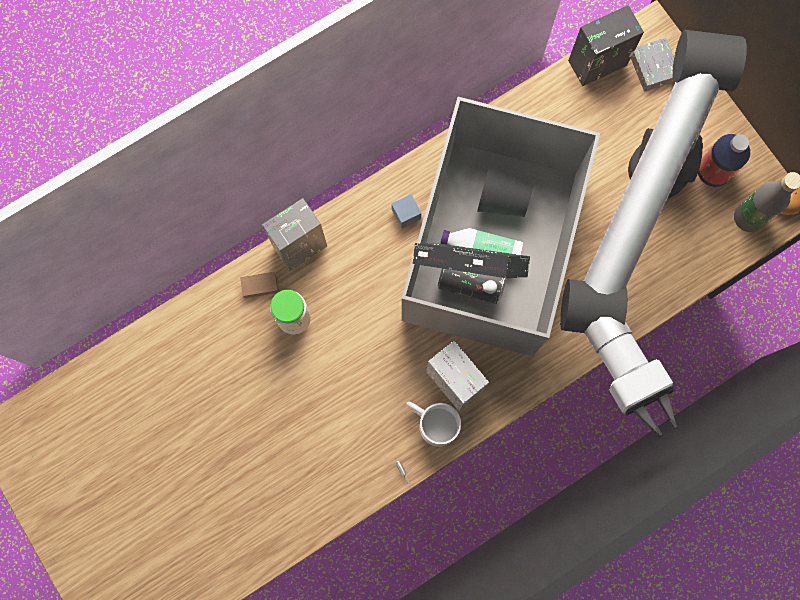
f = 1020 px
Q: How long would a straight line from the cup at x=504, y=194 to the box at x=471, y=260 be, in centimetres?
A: Roughly 27 cm
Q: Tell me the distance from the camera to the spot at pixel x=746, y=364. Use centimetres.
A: Roughly 270 cm
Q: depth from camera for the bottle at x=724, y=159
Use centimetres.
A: Roughly 189 cm
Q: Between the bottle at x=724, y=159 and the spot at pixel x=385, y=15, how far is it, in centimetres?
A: Roughly 72 cm
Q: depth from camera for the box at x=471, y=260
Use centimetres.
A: Roughly 170 cm
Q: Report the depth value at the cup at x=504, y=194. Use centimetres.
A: Roughly 192 cm
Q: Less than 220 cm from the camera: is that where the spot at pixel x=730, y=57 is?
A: Yep
